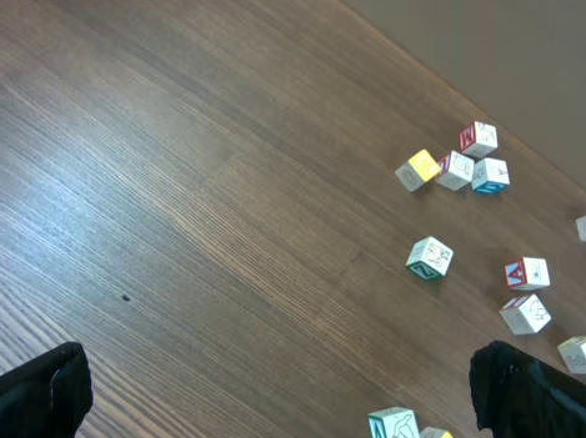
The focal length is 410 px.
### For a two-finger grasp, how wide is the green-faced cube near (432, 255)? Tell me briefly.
I'd put it at 3.9 cm.

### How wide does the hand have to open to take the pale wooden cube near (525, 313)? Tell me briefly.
I'd put it at 4.0 cm.

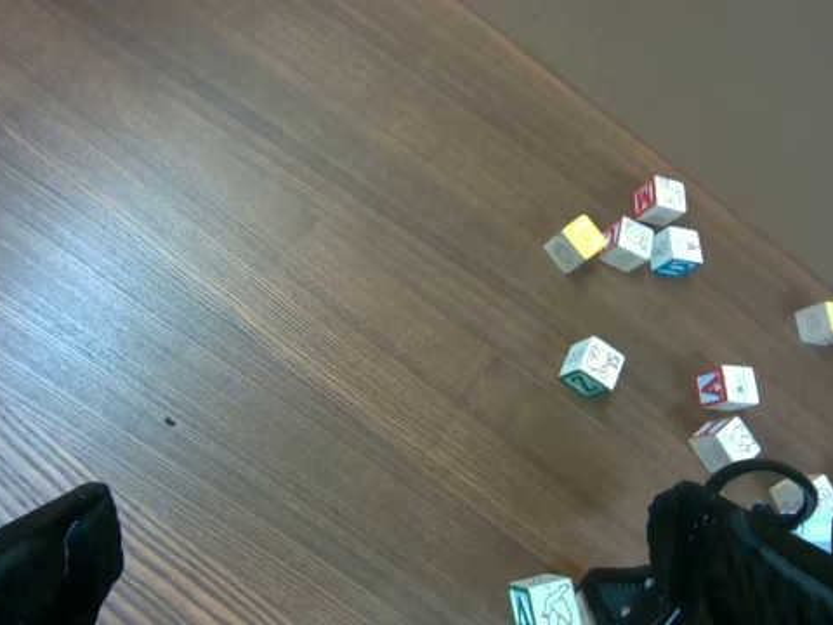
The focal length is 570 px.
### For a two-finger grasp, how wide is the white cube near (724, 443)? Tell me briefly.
I'd put it at 4.0 cm.

